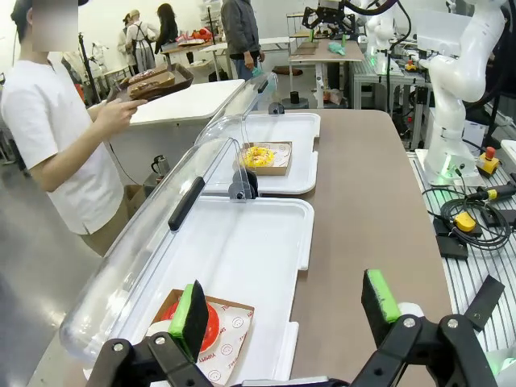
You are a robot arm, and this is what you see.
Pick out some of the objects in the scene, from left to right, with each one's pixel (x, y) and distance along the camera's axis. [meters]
1. clear plastic cover: [102, 309]; 0.282 m
2. silver thermos: [160, 165]; 1.715 m
3. cardboard food tray: [206, 360]; 0.368 m
4. white plastic tray: [252, 252]; 0.527 m
5. yellow donut: [254, 157]; 0.755 m
6. clear plastic cover: [257, 93]; 0.675 m
7. cardboard food tray: [260, 171]; 0.718 m
8. white plastic tray: [301, 129]; 0.918 m
9. red emergency stop button: [490, 151]; 0.797 m

